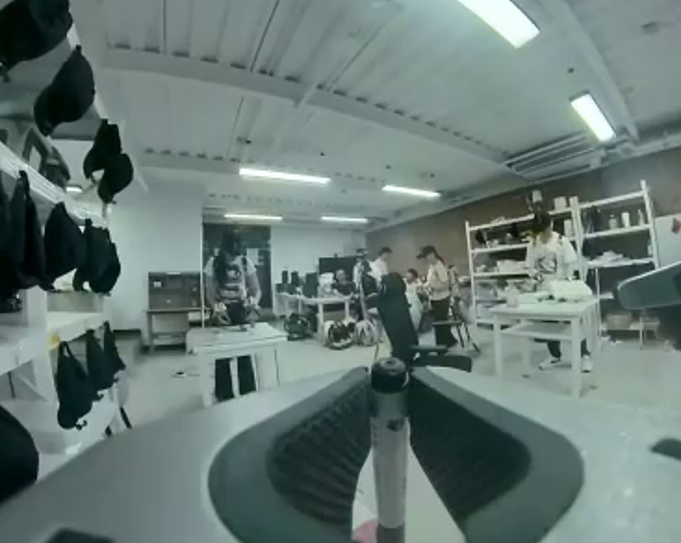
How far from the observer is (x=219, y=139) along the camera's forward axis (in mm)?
3205

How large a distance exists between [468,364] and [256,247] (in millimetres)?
4353

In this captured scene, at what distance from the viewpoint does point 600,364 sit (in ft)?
7.004

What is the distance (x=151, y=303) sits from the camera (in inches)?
164.15

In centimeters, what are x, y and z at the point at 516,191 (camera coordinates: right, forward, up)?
(307.5, 416.5, 135.8)

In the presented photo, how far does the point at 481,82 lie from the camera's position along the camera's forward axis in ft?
6.679

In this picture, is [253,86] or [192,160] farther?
[192,160]

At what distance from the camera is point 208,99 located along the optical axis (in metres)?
2.359

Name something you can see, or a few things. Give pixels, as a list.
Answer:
- pen (390, 454)

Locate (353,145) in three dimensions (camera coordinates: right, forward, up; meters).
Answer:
(0.145, 3.488, 1.678)

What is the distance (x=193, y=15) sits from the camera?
136.2cm

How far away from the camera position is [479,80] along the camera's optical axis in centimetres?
201.1

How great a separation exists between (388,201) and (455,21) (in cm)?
367.5

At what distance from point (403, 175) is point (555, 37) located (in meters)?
3.376

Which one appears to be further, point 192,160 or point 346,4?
point 192,160

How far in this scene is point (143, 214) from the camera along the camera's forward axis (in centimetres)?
403.3

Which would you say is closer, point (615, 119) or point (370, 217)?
point (615, 119)

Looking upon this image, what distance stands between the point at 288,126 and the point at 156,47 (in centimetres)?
157.4
